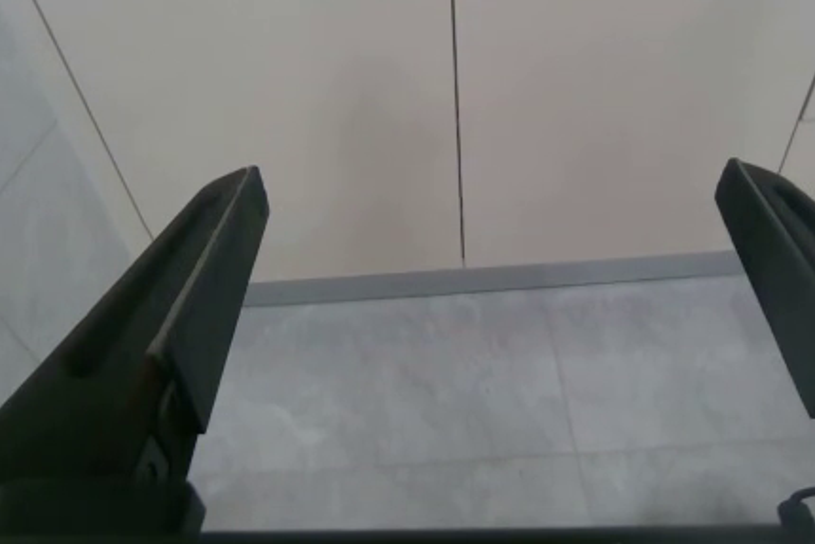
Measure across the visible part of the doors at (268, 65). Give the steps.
True size ≈ 36.9 cm
Endpoints: (74, 73), (451, 59)
Apparent size = √((451 - 74)² + (73 - 59)²) = 377 px
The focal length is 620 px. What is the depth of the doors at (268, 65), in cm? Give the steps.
Distance = focal length × true size / apparent size = 620 × 36.9 / 377 = 60.7 cm
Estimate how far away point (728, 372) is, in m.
0.83
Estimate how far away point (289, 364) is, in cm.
87.0
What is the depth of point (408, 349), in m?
0.88
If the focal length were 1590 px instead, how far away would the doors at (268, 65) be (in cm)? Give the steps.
Distance = focal length × true size / apparent size = 1590 × 36.9 / 377 = 155.6 cm
